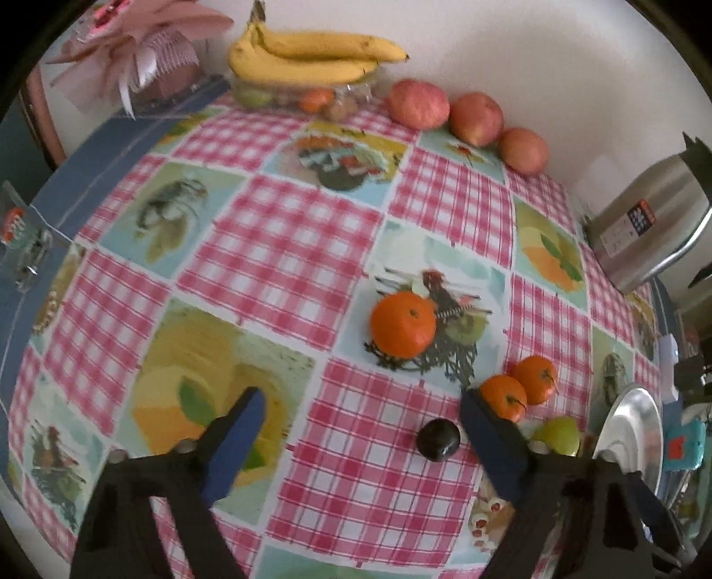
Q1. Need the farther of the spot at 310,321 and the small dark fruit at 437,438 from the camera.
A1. The spot at 310,321.

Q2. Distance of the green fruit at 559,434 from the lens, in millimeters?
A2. About 140 mm.

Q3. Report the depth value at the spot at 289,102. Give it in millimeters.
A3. About 252 mm.

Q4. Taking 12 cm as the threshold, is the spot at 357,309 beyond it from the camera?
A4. Yep.

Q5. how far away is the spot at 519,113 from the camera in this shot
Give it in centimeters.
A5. About 26.4 cm.

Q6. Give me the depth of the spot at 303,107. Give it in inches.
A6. About 10.0 in.

